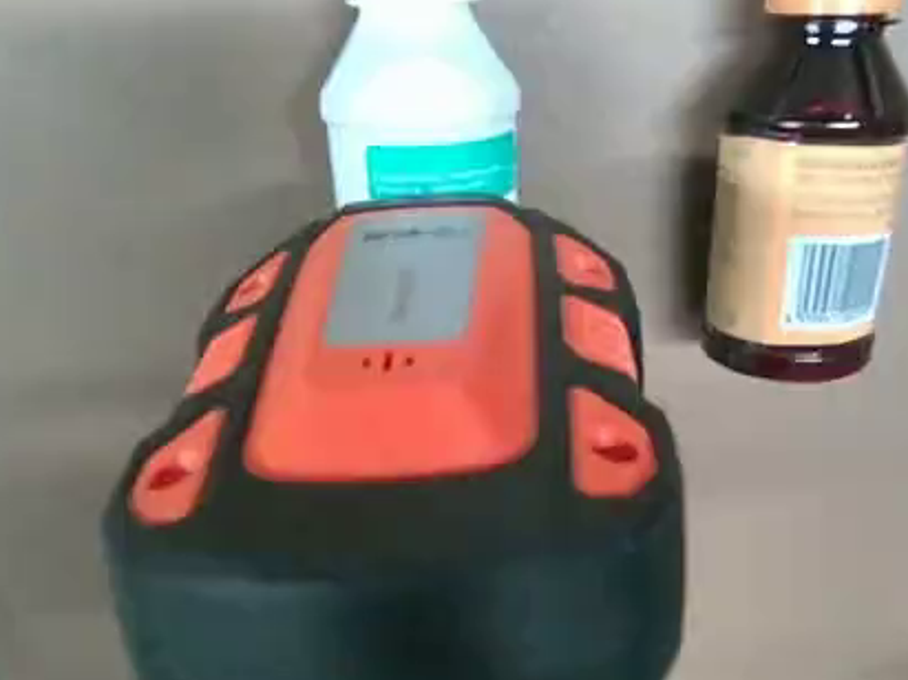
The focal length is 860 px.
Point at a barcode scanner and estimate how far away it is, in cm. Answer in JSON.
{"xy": [387, 617], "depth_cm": 7.2}
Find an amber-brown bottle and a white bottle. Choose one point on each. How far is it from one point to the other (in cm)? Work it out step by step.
Amber-brown bottle: pixel (825, 115), depth ≈ 18.5 cm
White bottle: pixel (418, 93), depth ≈ 17.9 cm
Difference in the image plane ≈ 8.8 cm
Depth difference = 18.5 - 17.9 = 0.6 cm
Distance = sqrt(difference in the image plane^2 + depth difference^2) = sqrt(8.8^2 + 0.6^2) = 8.8 cm
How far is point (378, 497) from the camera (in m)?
0.079
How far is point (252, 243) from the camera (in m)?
0.234
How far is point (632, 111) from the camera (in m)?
0.219
